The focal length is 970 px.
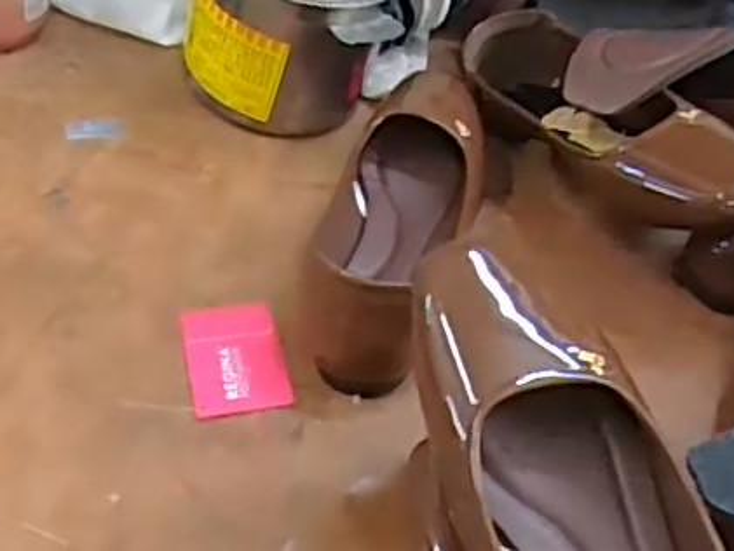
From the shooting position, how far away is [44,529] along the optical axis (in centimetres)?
45.8

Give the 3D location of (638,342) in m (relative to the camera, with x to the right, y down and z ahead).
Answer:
(0.155, 0.038, 0.561)

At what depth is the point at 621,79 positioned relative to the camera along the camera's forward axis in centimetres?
60.9

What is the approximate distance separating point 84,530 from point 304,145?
1.027ft

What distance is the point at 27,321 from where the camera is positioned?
53.5 cm

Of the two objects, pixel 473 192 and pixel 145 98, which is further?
pixel 145 98

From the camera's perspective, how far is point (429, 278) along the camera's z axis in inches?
16.14

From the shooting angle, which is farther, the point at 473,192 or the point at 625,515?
the point at 473,192

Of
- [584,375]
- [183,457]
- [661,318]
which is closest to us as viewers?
[584,375]

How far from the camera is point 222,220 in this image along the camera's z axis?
598 mm

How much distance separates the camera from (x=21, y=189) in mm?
602

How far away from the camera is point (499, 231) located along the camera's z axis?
2.036 ft

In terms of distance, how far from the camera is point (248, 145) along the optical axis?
65.9 cm

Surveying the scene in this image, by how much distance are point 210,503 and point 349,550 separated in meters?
0.073

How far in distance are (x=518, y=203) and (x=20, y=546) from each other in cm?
37.5

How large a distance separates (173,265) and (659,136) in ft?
0.959

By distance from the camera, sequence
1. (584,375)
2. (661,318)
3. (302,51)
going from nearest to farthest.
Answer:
1. (584,375)
2. (661,318)
3. (302,51)

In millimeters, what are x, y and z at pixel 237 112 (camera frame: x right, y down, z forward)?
(-88, -111, 657)

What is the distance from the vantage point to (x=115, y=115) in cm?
66.2

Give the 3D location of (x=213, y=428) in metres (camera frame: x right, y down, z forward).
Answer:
(-0.080, 0.080, 0.506)

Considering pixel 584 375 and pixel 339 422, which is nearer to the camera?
pixel 584 375

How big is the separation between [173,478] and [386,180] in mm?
242

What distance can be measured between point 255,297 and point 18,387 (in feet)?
0.458
